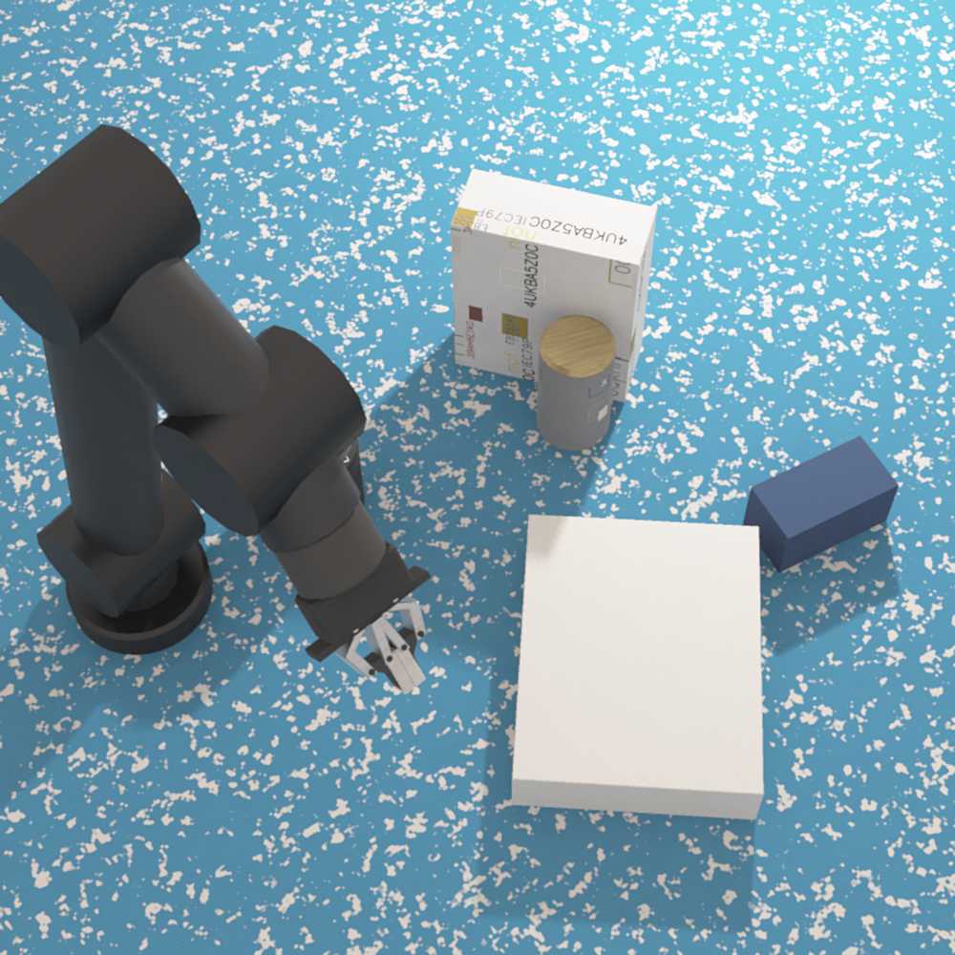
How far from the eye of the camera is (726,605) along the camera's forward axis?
146.4cm

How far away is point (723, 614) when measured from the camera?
4.790 feet

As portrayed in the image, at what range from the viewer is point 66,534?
4.586ft

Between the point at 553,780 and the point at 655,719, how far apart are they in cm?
9.7

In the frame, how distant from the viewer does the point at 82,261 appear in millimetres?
1009

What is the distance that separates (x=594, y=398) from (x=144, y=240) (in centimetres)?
59.4

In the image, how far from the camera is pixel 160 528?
1413 mm

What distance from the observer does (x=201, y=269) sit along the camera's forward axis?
5.668 feet

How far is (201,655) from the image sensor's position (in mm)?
1504

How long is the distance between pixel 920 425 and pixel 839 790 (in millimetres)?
371

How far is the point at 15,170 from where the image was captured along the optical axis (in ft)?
5.902

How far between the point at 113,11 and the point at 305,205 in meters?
0.354

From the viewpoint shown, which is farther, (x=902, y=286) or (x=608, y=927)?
(x=902, y=286)

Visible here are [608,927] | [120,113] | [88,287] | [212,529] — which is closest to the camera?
[88,287]

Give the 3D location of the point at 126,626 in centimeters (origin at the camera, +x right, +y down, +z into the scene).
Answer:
(-29.2, 12.3, 148.0)

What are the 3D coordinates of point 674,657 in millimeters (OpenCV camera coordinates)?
(159, 146, 1439)

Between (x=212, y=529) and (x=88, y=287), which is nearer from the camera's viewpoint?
(x=88, y=287)
